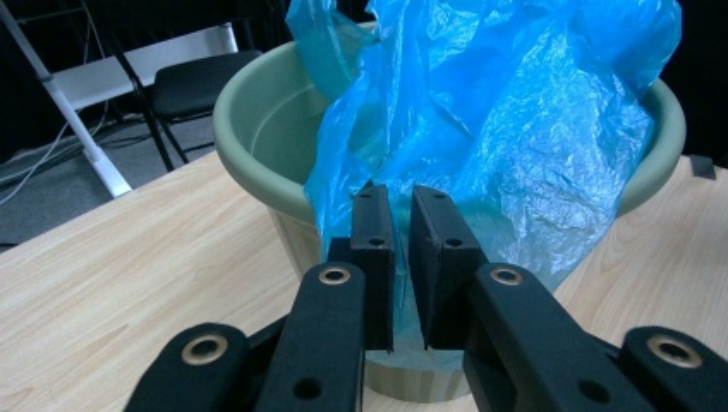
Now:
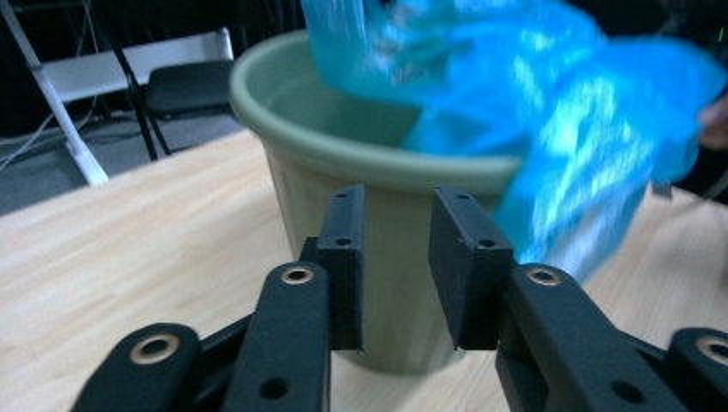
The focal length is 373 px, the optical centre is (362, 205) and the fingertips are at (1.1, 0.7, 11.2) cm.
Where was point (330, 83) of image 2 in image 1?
[325, 92]
